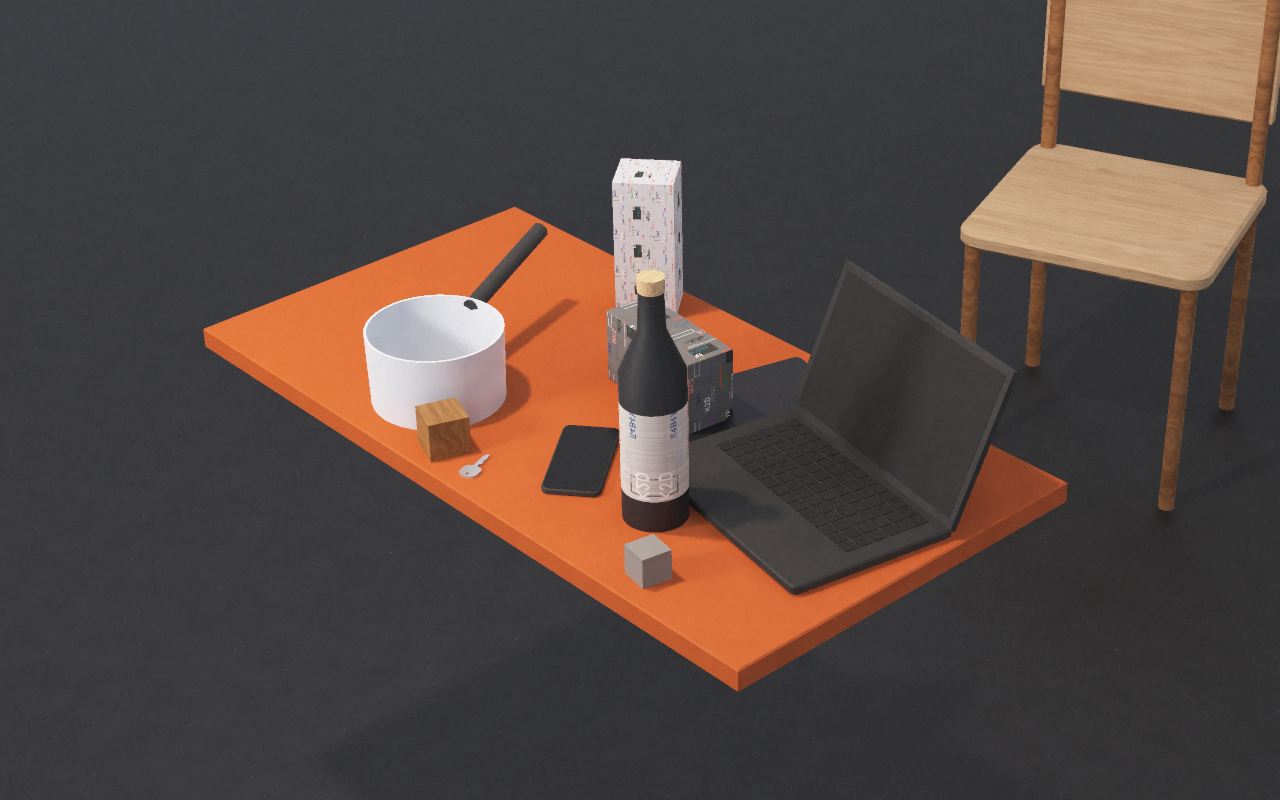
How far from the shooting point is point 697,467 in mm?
2720

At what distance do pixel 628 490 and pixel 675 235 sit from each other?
0.498m

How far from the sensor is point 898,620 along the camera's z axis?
386.6 centimetres

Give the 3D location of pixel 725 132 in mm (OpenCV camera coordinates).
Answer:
(200, -627, 5550)

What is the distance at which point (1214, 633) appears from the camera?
3817mm

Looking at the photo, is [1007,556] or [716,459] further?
[1007,556]

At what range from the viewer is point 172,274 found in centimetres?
498.5

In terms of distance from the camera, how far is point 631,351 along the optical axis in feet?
8.344

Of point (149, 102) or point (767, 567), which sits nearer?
point (767, 567)

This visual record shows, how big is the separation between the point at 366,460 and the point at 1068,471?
1271 millimetres

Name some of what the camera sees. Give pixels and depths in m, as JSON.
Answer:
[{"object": "box", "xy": [647, 226], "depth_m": 2.991}, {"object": "phone", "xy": [581, 461], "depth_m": 2.746}]

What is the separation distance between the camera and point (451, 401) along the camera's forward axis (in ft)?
9.148

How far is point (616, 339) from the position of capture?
2.879 metres

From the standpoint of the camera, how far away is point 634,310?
2876mm

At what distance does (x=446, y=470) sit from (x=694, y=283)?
2.198 metres

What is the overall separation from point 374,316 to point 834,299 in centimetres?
56.0

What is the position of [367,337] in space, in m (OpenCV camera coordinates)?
(-0.329, -0.075, 2.860)

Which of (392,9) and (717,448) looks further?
(392,9)
